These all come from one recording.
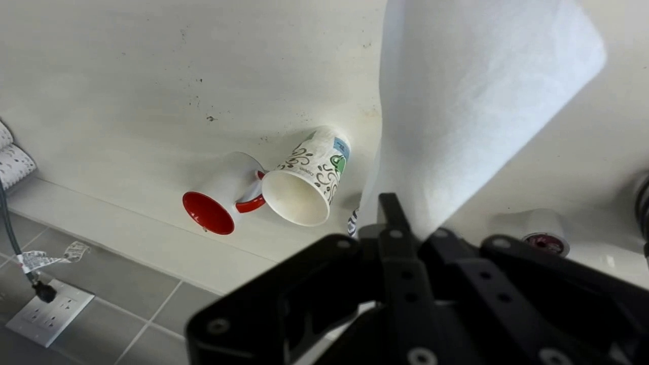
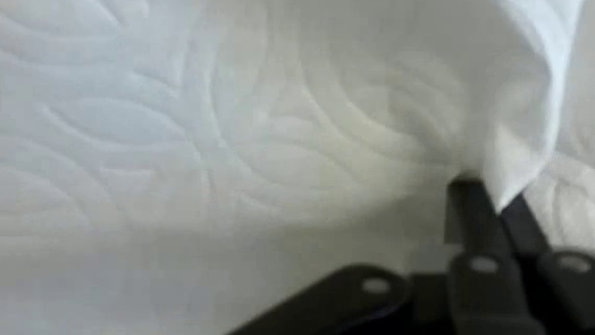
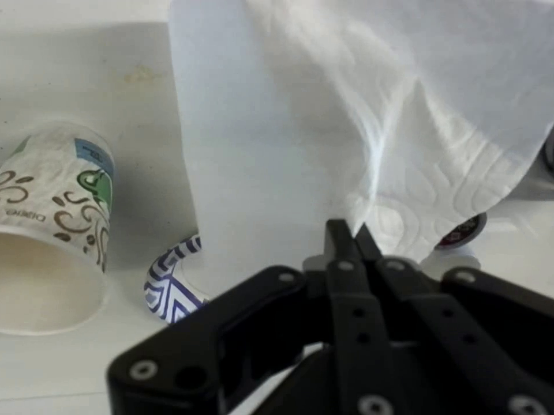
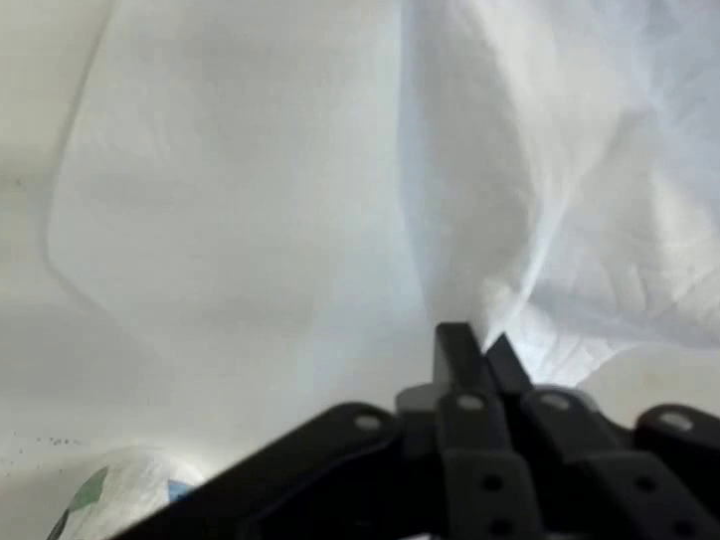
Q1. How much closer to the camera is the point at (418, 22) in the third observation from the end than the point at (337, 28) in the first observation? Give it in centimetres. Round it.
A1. 25

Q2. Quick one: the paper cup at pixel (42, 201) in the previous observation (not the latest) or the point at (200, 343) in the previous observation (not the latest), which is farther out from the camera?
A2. paper cup at pixel (42, 201) in the previous observation (not the latest)

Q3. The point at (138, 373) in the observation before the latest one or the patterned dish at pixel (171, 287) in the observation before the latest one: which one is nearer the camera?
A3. point at (138, 373) in the observation before the latest one

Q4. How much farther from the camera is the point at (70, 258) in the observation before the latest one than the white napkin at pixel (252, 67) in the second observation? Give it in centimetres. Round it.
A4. 5

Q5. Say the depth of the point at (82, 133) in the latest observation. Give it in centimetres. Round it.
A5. 26

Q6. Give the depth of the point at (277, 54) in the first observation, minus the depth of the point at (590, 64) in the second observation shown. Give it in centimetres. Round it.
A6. 30

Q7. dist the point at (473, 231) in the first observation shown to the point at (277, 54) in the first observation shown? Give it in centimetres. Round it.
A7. 35

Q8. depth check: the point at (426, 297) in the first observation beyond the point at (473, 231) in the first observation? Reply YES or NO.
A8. NO

